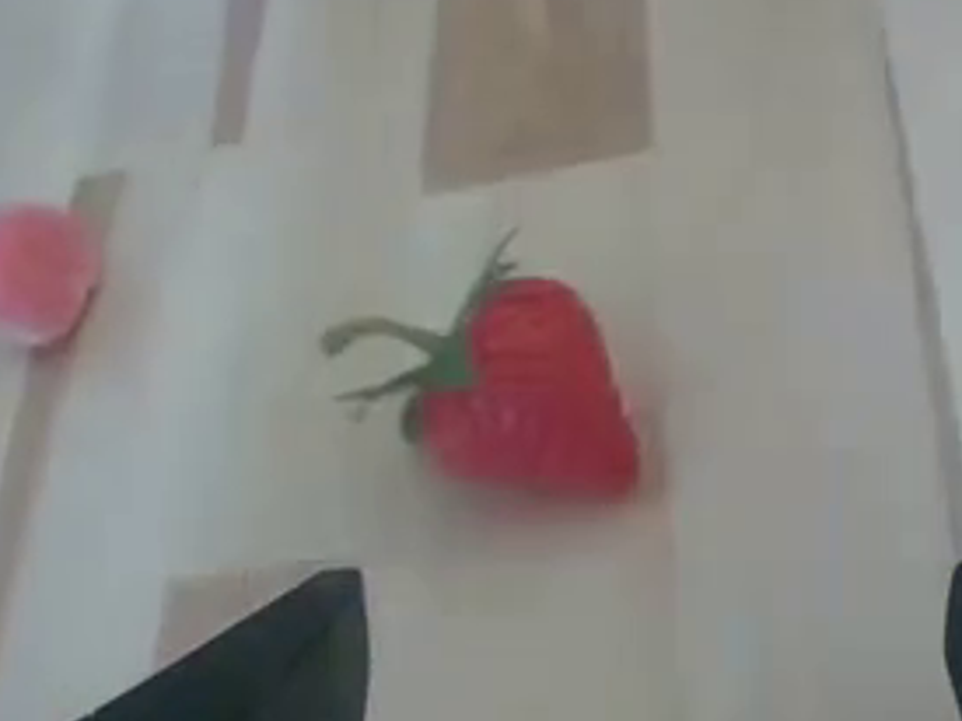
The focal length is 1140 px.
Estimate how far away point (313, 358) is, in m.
0.213
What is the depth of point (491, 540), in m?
0.184
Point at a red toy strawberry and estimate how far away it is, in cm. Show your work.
Position in the image: (515, 411)
Opposite edges: (415, 443), (602, 348)
Apparent size = sqrt((602 - 415)^2 + (443 - 348)^2) = 210 px
True size ≈ 3.3 cm
Depth = focal length * true size / apparent size = 1140 * 3.3 / 210 = 17.9 cm
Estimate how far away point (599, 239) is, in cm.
20.5
